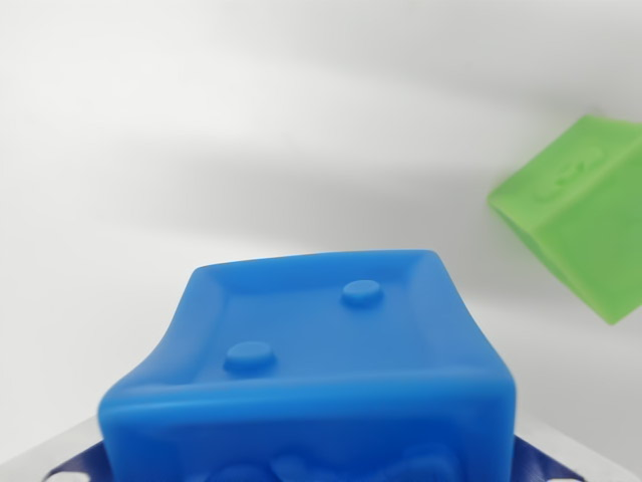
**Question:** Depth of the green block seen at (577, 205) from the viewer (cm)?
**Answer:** 18.3 cm

